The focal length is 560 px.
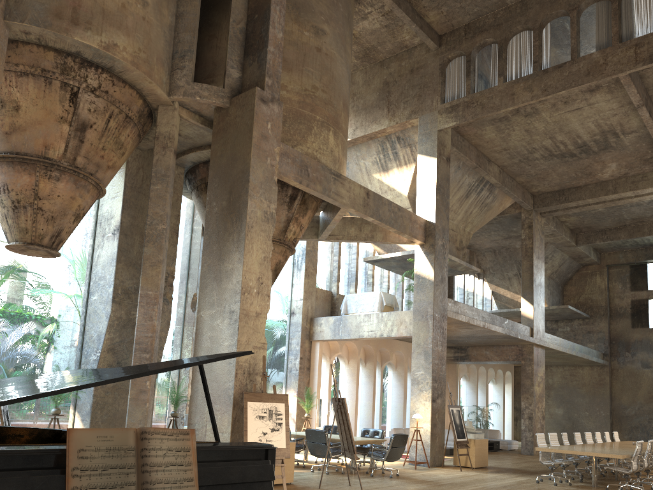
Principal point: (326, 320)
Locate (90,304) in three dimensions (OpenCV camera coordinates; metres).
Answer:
(-4.78, -0.34, 11.33)

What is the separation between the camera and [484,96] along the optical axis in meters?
14.2

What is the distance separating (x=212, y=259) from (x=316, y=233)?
597cm

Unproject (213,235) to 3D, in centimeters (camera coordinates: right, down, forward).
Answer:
(-187, -142, 931)

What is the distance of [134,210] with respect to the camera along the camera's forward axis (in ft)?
36.9

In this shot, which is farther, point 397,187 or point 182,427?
point 397,187

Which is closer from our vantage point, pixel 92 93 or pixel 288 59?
pixel 92 93

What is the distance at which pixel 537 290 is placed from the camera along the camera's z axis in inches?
805

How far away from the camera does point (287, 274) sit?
210 ft

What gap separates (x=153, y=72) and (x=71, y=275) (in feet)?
134

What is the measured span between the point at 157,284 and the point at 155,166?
2.04 meters

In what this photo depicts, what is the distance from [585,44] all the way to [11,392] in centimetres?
2158

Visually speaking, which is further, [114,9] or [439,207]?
[439,207]

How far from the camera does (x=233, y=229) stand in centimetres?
899

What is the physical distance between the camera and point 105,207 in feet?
37.7

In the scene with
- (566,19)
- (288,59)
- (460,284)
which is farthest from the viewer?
(460,284)

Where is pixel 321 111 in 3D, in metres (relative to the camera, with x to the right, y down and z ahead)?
(-0.10, -4.43, 11.88)

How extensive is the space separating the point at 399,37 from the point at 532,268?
9.30 meters

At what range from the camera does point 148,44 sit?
8.81 metres

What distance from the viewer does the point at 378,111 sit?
1643 centimetres

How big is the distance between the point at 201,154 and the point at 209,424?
5800 millimetres

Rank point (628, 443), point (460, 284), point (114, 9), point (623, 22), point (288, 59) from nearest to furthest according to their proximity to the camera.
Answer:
point (114, 9) → point (288, 59) → point (623, 22) → point (628, 443) → point (460, 284)

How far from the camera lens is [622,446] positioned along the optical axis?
524 inches
